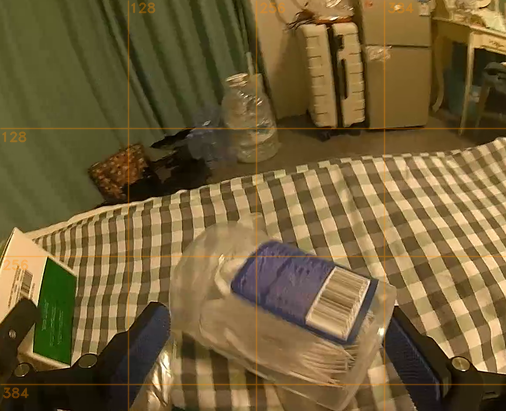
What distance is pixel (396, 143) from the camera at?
Around 49.8 inches.
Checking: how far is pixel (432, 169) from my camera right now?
Around 8.3 inches.
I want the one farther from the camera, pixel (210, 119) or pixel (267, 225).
Pixel (210, 119).
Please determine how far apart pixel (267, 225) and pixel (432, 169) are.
Around 6.5 inches.
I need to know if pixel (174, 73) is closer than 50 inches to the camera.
No.
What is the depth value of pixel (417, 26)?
Around 36.4 inches.
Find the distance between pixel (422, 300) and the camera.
Around 5.4 inches.
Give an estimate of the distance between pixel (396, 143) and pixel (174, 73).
Around 57.2 inches.
